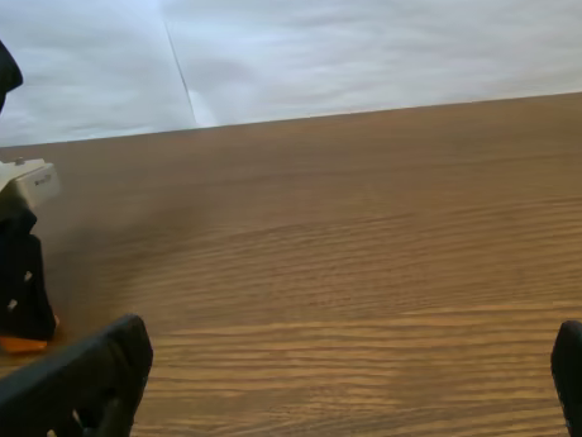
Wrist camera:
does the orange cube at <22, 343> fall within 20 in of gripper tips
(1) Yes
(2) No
(1)

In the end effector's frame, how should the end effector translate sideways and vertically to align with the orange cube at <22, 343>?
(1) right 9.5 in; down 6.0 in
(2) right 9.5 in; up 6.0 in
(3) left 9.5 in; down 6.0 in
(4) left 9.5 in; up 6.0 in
(3)

